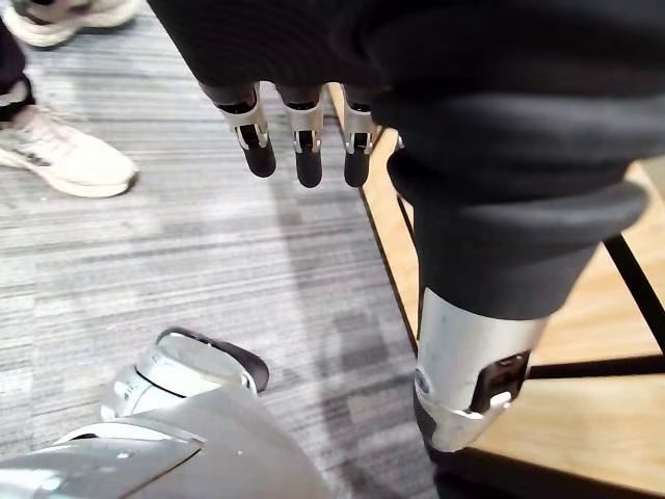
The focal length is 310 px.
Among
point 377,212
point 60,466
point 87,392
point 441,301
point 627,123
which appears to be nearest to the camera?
point 627,123

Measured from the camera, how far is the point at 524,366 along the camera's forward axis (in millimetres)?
81

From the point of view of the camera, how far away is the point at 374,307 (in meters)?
0.671

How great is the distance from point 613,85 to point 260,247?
25.04 inches

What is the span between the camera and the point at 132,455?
149 mm

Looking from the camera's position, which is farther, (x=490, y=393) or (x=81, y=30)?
(x=81, y=30)

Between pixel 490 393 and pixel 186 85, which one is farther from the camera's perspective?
pixel 186 85

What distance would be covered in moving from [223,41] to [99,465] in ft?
0.562

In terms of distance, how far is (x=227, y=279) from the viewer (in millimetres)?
604

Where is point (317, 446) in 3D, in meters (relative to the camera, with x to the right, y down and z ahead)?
(-0.042, 0.331, 0.557)

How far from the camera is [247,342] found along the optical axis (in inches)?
22.62

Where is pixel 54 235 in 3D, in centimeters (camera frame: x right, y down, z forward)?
(-50.7, -4.2, 55.5)

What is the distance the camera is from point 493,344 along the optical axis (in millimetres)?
74

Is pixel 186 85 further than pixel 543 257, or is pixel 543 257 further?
pixel 186 85

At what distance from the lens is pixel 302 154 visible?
178 millimetres

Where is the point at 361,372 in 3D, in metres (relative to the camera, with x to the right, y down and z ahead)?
(0.039, 0.222, 0.615)

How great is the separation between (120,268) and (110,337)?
0.121 metres

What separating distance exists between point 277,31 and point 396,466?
0.684 metres

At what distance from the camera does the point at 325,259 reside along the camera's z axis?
67.7 centimetres

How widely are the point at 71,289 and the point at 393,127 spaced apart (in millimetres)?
668

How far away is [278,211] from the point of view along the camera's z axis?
68.7 cm

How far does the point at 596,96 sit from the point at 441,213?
28mm

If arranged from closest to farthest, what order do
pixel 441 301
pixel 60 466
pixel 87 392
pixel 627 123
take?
pixel 627 123, pixel 441 301, pixel 60 466, pixel 87 392
